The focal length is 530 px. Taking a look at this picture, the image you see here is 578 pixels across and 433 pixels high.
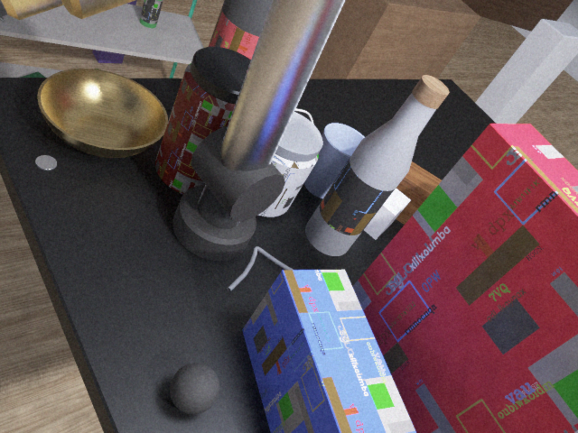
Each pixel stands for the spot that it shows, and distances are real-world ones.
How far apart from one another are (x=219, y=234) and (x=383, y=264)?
16.7 cm

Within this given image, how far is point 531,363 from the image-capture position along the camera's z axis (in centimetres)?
36.9

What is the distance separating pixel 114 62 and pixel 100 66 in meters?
0.058

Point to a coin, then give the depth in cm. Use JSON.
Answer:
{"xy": [46, 162], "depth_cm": 54.5}

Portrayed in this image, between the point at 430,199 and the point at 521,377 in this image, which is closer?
the point at 521,377

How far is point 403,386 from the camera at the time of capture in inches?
18.43

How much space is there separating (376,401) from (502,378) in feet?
0.309

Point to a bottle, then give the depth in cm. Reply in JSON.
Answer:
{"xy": [373, 172], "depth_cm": 54.3}

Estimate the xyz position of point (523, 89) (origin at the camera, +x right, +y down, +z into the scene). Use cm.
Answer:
(80.5, -43.6, 181.2)

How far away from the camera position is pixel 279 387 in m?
0.440

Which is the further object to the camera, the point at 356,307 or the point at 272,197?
the point at 272,197

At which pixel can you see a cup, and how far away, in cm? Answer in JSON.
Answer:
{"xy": [332, 157], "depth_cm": 64.5}

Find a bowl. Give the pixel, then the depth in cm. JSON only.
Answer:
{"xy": [101, 112], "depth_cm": 62.7}

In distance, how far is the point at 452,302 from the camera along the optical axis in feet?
1.366

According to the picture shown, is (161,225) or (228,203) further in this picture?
(161,225)

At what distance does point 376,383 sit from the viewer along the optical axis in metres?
0.404

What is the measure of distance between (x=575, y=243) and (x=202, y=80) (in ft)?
1.134

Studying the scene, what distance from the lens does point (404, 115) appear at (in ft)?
1.693

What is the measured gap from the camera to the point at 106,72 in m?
0.622

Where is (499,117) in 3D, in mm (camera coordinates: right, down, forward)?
(757, -355, 1893)

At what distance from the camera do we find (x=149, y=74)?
2014 mm
